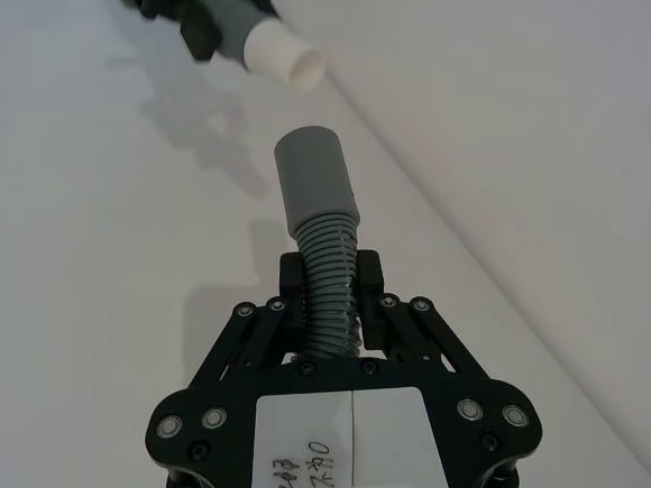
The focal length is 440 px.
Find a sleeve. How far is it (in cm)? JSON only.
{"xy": [313, 173], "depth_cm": 16.9}
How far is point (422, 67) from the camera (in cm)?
40.6
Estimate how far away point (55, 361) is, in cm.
24.2
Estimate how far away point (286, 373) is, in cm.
11.6
